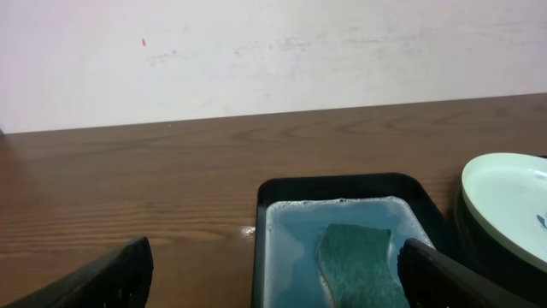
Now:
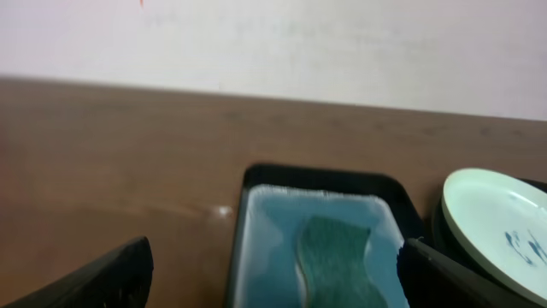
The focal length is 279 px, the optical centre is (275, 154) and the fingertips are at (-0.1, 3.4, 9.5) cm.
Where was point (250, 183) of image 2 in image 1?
[266, 200]
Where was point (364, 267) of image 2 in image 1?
[388, 269]
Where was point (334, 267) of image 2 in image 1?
[358, 274]
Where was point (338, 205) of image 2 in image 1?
[356, 210]
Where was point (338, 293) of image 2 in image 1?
[363, 300]
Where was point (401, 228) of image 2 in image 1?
[423, 224]
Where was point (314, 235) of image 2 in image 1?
[333, 243]
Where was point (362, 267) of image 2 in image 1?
[387, 270]
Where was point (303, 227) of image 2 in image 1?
[322, 236]
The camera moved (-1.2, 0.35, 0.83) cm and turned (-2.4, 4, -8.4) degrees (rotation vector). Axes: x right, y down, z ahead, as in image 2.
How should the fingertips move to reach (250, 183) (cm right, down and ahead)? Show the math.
Match in image 1: (266, 200)
Lens distortion: small
With the camera's turn undone = (266, 200) rotated by (2.4, -4, 8.4) degrees = (241, 185)
Disparity in x = 241 - 250 = -9 px, too small to triangulate
Depth by eye ≈ 34.0 cm
Right of the camera = (x - centre x) × depth / focal length = (250 - 275) × 34.0 / 279 = -3.0 cm
Down from the camera = (y - centre y) × depth / focal length = (183 - 154) × 34.0 / 279 = 3.5 cm
From the fingertips = (right, down, depth) - fingertips = (-3.0, 3.5, 34.0) - (-0.1, 3.4, 9.5) = (-2.9, 0.1, 24.5) cm
Between the fingers? no
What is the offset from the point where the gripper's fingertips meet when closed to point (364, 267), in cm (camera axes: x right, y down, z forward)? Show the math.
Match in image 1: (388, 269)
Lens distortion: small
With the camera's turn undone = (388, 269) rotated by (2.4, -4, 8.4) degrees = (348, 266)
Disparity in x = 348 - 364 = -16 px
Pixels from centre = 348 - 275 = 73 px
Depth = (focal length × move right - pixels from centre × move ahead) / disparity = (279 × (-1.2) - 73 × 0.83) / (-16) = (-334.8 - 60.59) / (-16) = -395.39 / (-16) = 24.7 cm
Right of the camera = (x - centre x) × depth / focal length = (364 - 275) × 24.7 / 279 = 7.9 cm
Down from the camera = (y - centre y) × depth / focal length = (267 - 154) × 24.7 / 279 = 10.0 cm
From the fingertips = (right, down, depth) - fingertips = (7.9, 10.0, 24.7) - (-0.1, 3.4, 9.5) = (8.0, 6.6, 15.2) cm
Between the fingers? no
